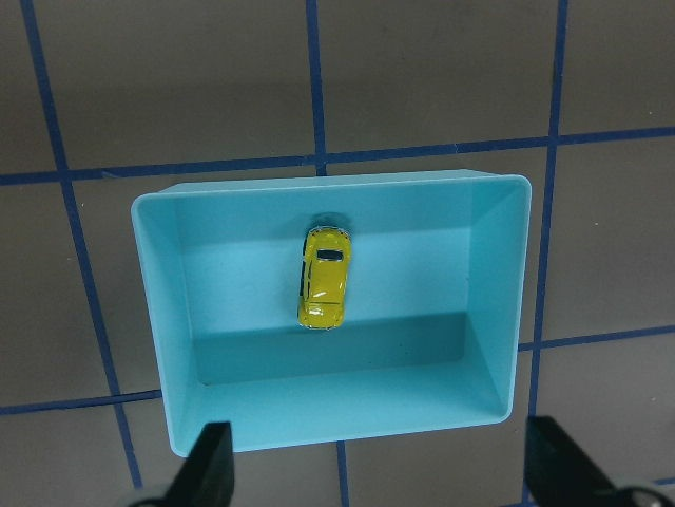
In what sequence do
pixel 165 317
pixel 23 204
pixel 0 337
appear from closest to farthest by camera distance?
pixel 165 317 < pixel 23 204 < pixel 0 337

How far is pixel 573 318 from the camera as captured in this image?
0.57 metres

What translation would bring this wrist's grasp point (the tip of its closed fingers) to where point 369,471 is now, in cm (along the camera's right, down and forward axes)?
(2.1, 21.1, 43.8)

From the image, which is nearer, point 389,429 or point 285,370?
point 389,429

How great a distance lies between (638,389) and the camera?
60.9 centimetres

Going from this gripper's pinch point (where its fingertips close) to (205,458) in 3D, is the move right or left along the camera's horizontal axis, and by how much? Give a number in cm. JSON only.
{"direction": "left", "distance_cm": 4.5}

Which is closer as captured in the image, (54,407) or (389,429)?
(389,429)

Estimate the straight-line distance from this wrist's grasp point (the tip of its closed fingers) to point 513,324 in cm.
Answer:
32.6

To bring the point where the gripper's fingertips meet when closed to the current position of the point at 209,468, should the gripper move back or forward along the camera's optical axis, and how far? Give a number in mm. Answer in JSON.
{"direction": "back", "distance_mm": 40}

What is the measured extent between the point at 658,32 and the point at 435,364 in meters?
0.41

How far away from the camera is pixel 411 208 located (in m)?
0.50

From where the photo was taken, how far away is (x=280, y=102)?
461mm

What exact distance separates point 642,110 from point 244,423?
515mm

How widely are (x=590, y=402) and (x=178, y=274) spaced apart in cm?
51.4

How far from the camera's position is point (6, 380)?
508mm

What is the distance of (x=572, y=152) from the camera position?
1.667 ft

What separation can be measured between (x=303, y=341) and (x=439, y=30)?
34.3 cm

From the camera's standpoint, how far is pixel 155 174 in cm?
46.6

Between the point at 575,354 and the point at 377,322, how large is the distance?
249 mm

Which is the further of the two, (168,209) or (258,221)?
(258,221)

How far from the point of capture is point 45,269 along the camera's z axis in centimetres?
47.9

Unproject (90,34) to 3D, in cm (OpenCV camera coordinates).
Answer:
(-22.2, -18.9, 42.6)

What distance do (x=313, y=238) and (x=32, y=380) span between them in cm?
33.6

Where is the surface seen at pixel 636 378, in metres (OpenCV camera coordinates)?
(0.364, 0.159, 0.604)

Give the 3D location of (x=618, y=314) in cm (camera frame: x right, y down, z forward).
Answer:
(32.3, 7.5, 57.3)

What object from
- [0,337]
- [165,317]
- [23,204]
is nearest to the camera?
[165,317]

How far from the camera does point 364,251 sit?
510mm
